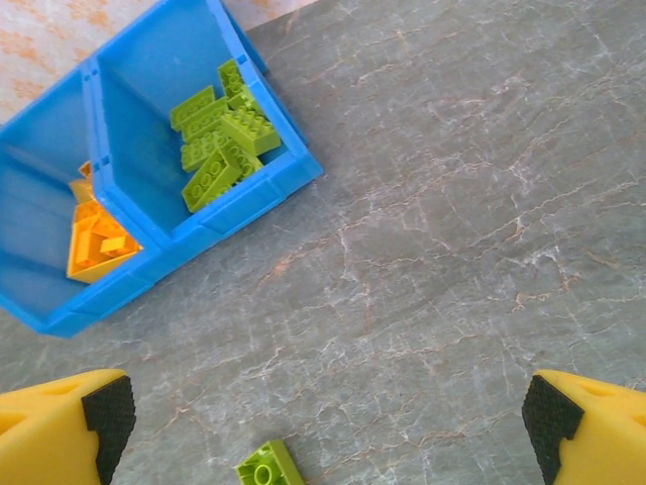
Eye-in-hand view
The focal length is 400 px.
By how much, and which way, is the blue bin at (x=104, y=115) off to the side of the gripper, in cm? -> left 20.5
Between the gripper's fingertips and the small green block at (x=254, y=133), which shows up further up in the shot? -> the small green block at (x=254, y=133)
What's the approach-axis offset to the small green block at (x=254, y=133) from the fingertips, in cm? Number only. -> 31.9
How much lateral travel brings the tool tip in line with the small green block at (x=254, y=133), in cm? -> left 7.0
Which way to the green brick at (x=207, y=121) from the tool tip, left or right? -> left
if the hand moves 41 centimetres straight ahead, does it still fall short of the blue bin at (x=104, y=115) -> no
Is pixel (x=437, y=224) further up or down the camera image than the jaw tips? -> up
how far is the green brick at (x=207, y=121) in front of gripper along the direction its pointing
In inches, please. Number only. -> 15.5
